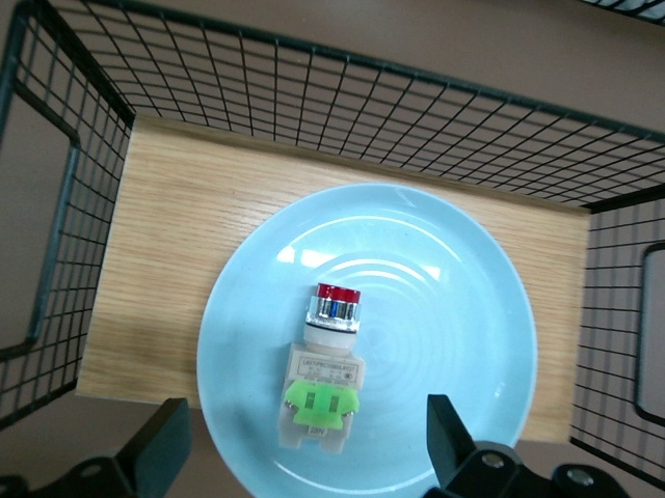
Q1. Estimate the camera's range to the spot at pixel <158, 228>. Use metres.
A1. Approx. 0.212 meters.

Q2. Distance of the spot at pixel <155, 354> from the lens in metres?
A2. Approx. 0.208 meters.

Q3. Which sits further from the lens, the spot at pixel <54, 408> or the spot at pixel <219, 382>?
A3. The spot at pixel <54, 408>.

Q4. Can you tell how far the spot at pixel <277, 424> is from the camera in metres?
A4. Approx. 0.209 meters.

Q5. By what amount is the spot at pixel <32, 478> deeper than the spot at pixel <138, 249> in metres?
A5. Approx. 0.125 meters.

